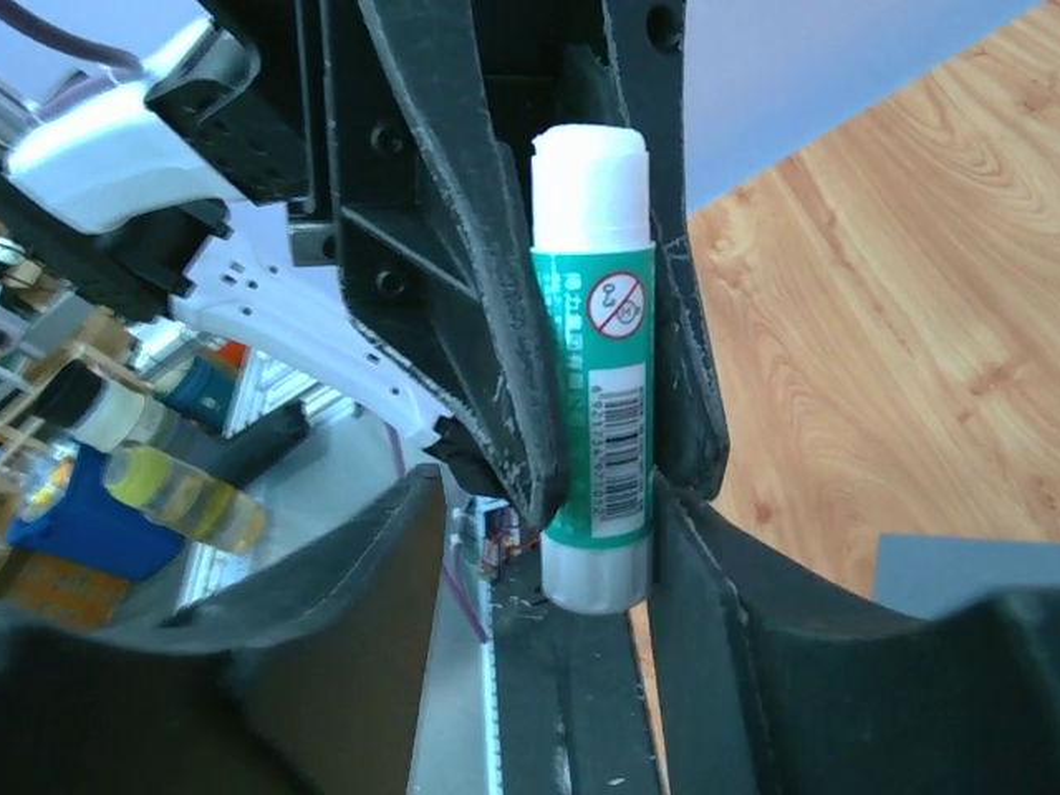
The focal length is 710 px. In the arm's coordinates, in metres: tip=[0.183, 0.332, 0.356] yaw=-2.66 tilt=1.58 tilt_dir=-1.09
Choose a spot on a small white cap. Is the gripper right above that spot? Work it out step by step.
Small white cap: at (592, 158)
Where the gripper would land: (514, 479)
Gap right in the image: about 0.050 m
Gap up in the image: about 0.004 m
Image right, in the arm's axes = (cos(yaw), sin(yaw)) = (cos(-2.66), sin(-2.66)) = (-0.886, -0.463)
Image up, in the arm's axes = (-sin(yaw), cos(yaw)) = (0.463, -0.886)
Move = gap right * image right + gap up * image up = 0.050 * (-0.886, -0.463) + 0.004 * (0.463, -0.886) = (-0.042, -0.027) m
Target = tip + move = (0.183, 0.332) + (-0.042, -0.027) = (0.141, 0.305) m
Distance to move = sqrt((-0.042)^2 + (-0.027)^2) = 0.050 m
Lined up (within 0.02 m)? 0.050 >= 0.02, so no
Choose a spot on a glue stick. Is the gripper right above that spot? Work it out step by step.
Glue stick: at (592, 252)
Where the gripper would land: (514, 479)
Gap right in the image: about 0.045 m
Gap up in the image: about -0.003 m
Image right, in the arm's axes = (cos(yaw), sin(yaw)) = (cos(-2.66), sin(-2.66)) = (-0.886, -0.463)
Image up, in the arm's axes = (-sin(yaw), cos(yaw)) = (0.463, -0.886)
Move = gap right * image right + gap up * image up = 0.045 * (-0.886, -0.463) + (-0.003) * (0.463, -0.886) = (-0.041, -0.018) m
Target = tip + move = (0.183, 0.332) + (-0.041, -0.018) = (0.142, 0.314) m
Distance to move = sqrt((-0.041)^2 + (-0.018)^2) = 0.045 m
Lined up (within 0.02 m)? 0.045 >= 0.02, so no
